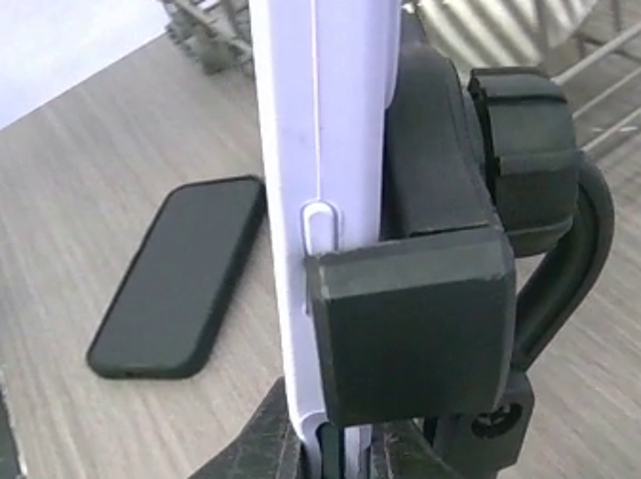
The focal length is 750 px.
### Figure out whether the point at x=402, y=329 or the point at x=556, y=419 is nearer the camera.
Of the two, the point at x=556, y=419 and the point at x=402, y=329, the one nearest the camera is the point at x=402, y=329.

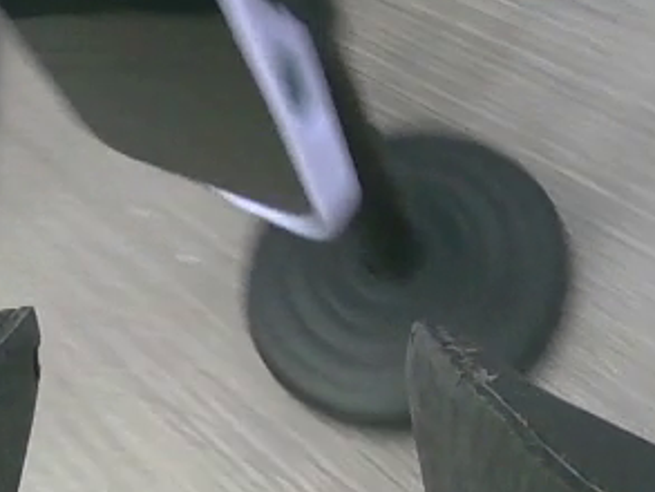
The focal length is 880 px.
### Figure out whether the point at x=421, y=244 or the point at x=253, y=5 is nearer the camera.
Of the two, the point at x=253, y=5 and the point at x=421, y=244, the one nearest the camera is the point at x=253, y=5.

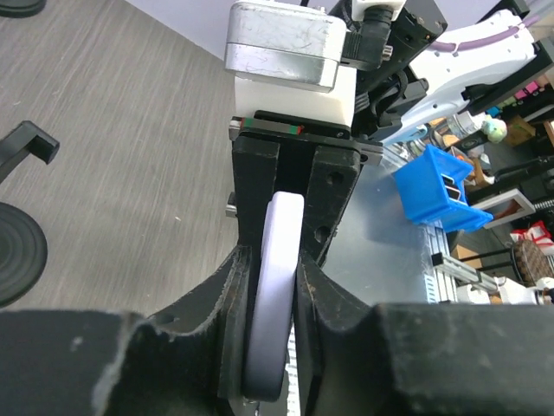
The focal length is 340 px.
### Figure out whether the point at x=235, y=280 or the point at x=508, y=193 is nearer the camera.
Of the two, the point at x=508, y=193 and the point at x=235, y=280, the one nearest the camera is the point at x=235, y=280.

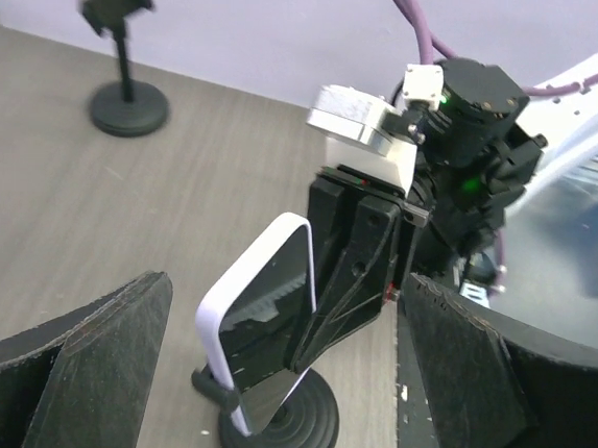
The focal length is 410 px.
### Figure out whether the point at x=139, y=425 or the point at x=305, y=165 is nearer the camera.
Of the two, the point at x=305, y=165 and the point at x=139, y=425, the one nearest the camera is the point at x=139, y=425.

